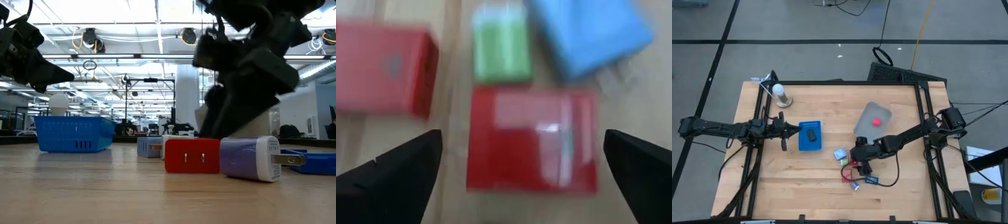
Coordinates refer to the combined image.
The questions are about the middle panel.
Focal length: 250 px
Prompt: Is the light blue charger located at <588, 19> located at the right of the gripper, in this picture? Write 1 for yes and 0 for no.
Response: 1

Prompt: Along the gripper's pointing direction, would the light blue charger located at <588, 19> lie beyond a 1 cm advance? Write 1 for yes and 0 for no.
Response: 1

